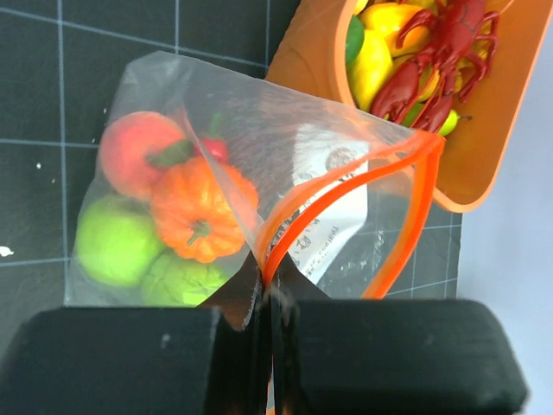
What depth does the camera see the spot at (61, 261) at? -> ~32.0cm
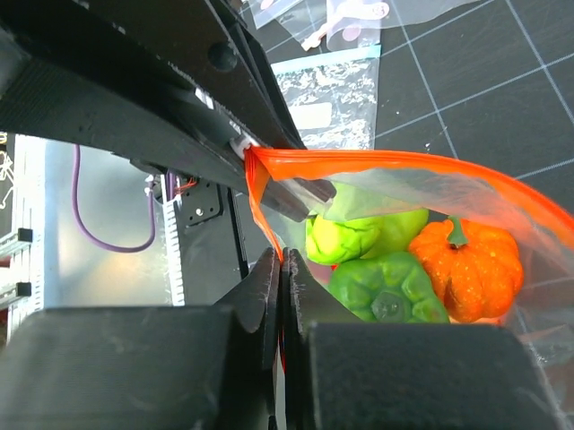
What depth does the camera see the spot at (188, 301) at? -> ~51.4cm
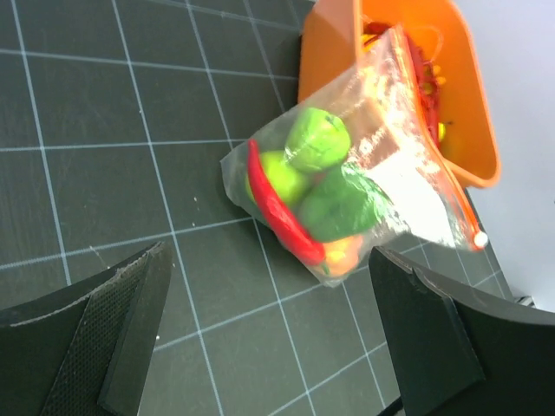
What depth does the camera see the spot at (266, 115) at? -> ~50.1cm
